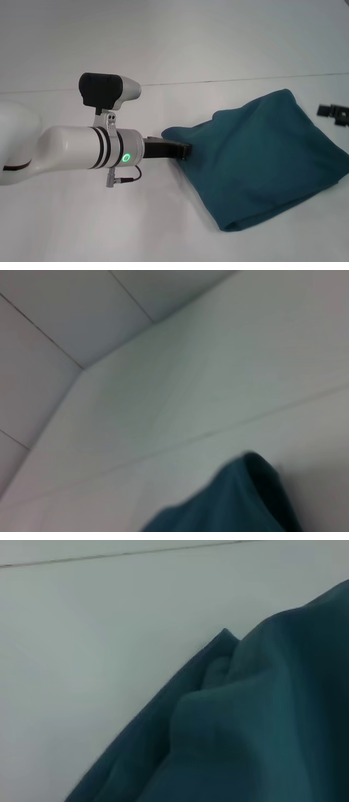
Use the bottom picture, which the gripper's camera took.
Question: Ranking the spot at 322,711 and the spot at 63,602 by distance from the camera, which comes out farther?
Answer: The spot at 63,602.

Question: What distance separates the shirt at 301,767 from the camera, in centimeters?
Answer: 25.8 cm.

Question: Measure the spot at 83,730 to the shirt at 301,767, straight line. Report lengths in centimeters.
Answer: 9.5 cm.

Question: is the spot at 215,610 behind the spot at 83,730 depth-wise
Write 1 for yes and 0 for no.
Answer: 1

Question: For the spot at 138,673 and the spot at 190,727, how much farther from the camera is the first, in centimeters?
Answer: 7.1 cm.

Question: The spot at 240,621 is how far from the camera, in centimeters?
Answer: 43.4 cm.

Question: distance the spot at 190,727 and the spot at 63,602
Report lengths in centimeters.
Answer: 12.6 cm.

